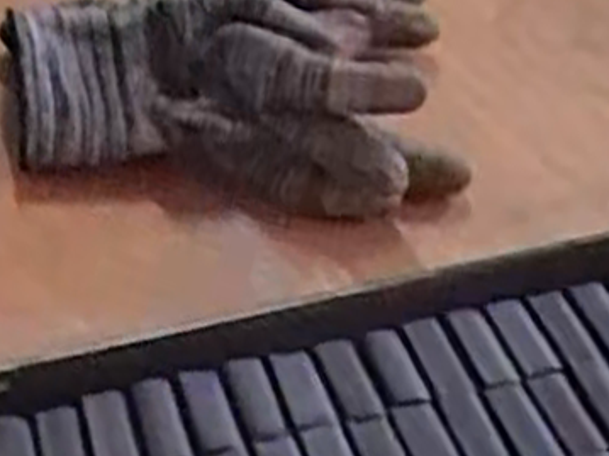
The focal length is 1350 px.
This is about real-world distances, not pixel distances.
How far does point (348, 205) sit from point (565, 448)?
0.132m

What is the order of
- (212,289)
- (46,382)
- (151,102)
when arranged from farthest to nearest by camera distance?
(151,102), (212,289), (46,382)

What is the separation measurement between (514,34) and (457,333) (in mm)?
194

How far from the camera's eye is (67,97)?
510 millimetres

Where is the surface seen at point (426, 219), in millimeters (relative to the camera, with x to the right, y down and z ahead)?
(45, -3, 504)

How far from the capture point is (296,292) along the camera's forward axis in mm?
456

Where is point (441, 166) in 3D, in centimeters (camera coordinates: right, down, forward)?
(5.1, -2.3, 51.2)

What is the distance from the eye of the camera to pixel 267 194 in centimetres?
51.0

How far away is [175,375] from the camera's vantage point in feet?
1.362

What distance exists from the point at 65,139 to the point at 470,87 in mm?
179

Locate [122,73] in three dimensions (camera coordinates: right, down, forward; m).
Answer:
(-0.069, -0.059, 0.517)

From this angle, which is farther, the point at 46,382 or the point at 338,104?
the point at 338,104

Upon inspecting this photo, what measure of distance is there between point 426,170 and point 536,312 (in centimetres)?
8.1

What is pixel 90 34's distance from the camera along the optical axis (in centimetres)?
52.3

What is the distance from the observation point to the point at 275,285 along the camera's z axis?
45.9cm

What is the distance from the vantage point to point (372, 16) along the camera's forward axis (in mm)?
549

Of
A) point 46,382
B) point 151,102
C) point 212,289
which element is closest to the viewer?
point 46,382

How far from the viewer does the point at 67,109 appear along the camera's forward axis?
1.670 feet

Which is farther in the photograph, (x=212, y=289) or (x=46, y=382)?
(x=212, y=289)

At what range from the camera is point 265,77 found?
49.1 cm

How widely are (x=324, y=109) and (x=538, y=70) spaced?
4.86 inches

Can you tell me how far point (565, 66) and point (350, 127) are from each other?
0.125 m
